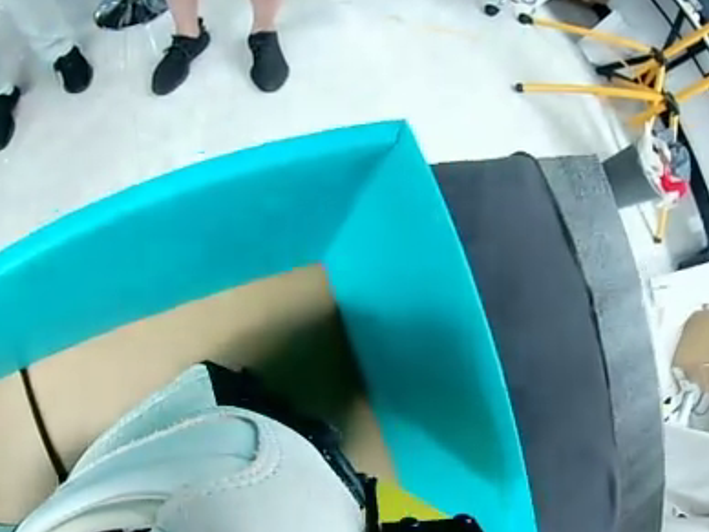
Operator: The spot at pixel (477, 322) — depth (metres)?
Robot: 0.101
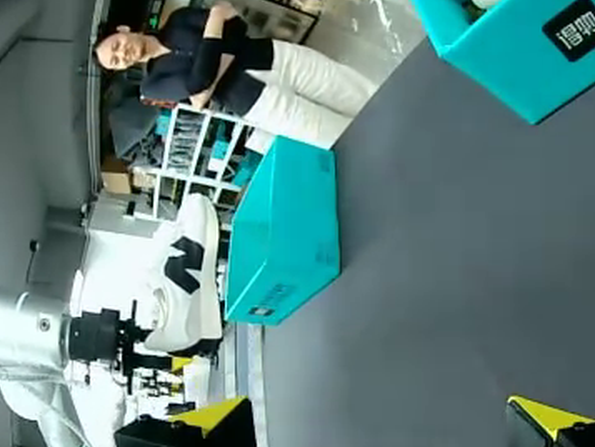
Operator: The spot at pixel (102, 144) — depth (metres)?
Robot: 4.555
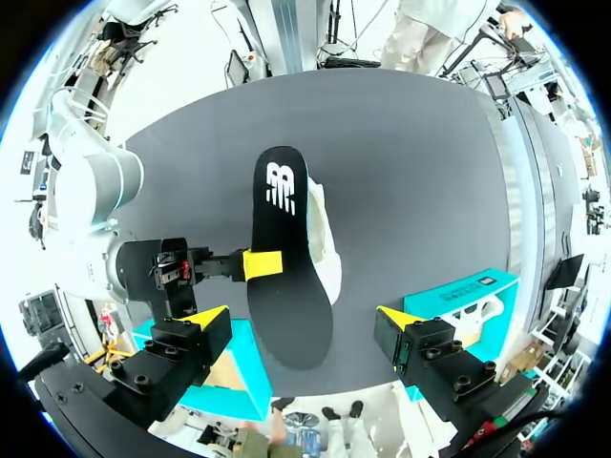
Operator: The spot at pixel (354, 86) — depth (metres)?
Robot: 0.433
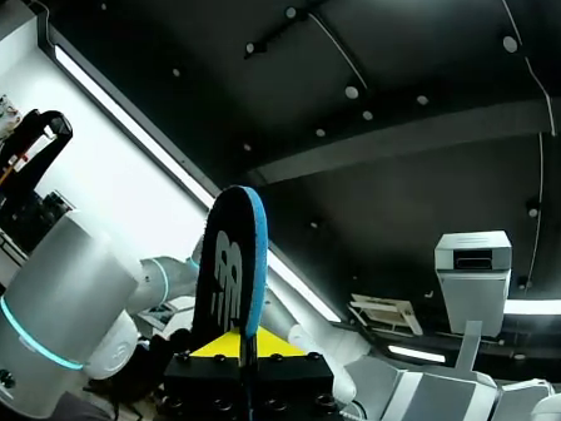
Operator: The spot at pixel (263, 50) — depth (metres)?
Robot: 1.986
